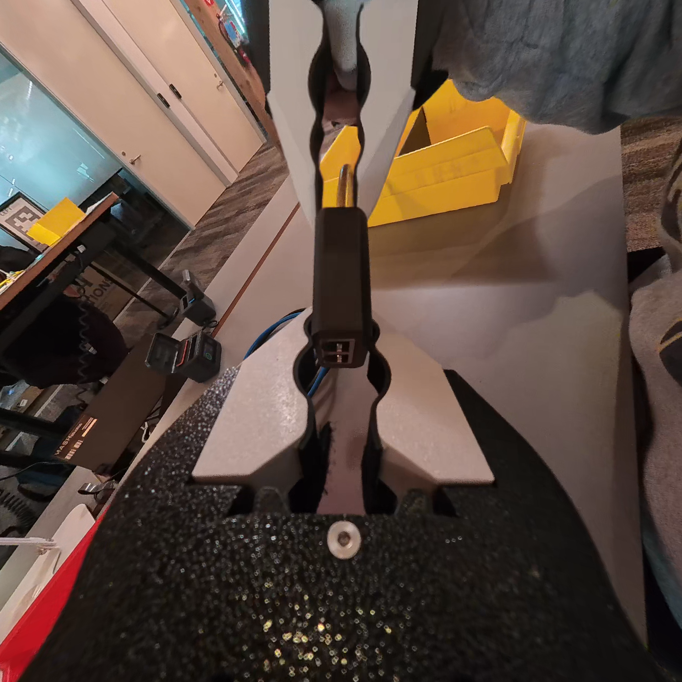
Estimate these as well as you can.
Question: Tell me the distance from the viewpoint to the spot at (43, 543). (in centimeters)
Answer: 40.0 centimeters from the camera.

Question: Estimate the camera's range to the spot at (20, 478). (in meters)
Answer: Depth: 1.579 meters.

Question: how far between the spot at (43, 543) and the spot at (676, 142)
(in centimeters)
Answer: Around 204.2 centimeters, point to point.

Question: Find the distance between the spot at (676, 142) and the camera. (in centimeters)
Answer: Close to 105.1 centimeters.

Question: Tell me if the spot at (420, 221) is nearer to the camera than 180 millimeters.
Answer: No

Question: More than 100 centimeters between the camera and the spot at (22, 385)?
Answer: Yes

